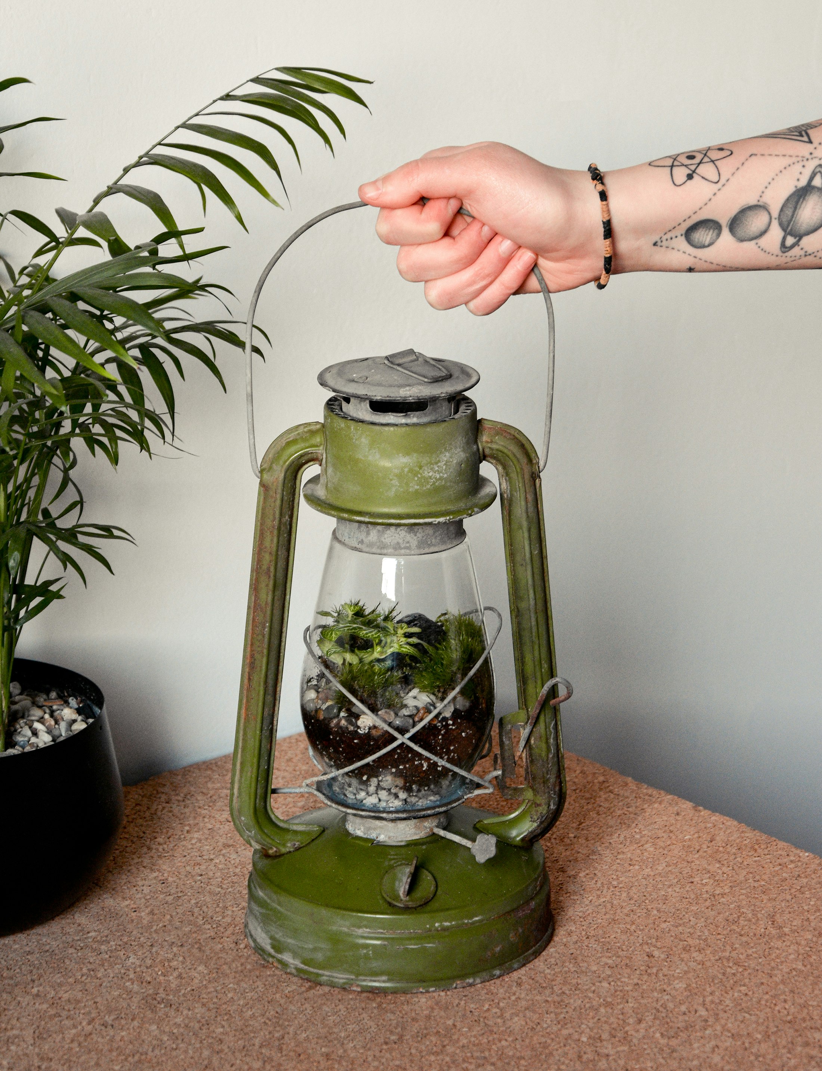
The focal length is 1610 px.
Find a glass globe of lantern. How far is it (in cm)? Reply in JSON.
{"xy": [396, 669], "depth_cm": 76.1}
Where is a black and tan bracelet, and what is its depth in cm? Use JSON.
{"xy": [605, 225], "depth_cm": 80.0}
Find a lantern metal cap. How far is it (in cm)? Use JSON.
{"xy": [399, 377], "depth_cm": 73.6}
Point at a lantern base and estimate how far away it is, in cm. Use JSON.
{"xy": [383, 937], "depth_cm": 75.3}
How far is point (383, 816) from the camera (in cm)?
78.2
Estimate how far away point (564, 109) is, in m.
1.05
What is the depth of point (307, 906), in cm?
76.4
